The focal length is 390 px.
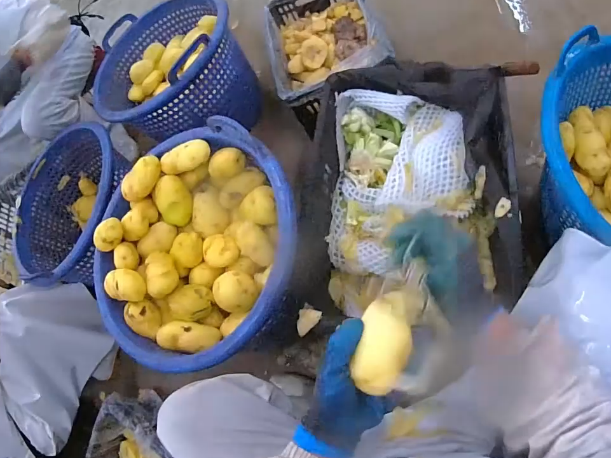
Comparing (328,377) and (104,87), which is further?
(104,87)

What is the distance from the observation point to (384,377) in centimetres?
35.7

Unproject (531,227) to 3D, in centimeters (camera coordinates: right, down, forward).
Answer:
(49.9, 0.0, 76.6)

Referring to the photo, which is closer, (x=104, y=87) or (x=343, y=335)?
(x=343, y=335)

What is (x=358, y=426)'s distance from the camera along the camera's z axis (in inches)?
14.52

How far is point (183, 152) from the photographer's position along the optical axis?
2.292 feet

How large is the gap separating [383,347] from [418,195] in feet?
1.251

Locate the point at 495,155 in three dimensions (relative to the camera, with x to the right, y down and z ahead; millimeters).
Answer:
(306, -118, 572)

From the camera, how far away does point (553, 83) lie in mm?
507

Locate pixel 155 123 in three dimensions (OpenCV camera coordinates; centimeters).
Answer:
(-38.2, -26.2, 91.1)

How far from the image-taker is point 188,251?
0.712 meters

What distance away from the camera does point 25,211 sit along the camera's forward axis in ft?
3.058

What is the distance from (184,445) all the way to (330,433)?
0.224m

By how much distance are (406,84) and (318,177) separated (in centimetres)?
23.6

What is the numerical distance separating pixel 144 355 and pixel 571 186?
2.450ft

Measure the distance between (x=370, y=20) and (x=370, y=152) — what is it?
1.270 ft

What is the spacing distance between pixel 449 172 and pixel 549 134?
0.636ft

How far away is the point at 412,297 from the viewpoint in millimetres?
386

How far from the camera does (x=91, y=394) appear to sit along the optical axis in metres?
1.066

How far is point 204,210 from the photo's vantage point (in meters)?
0.738
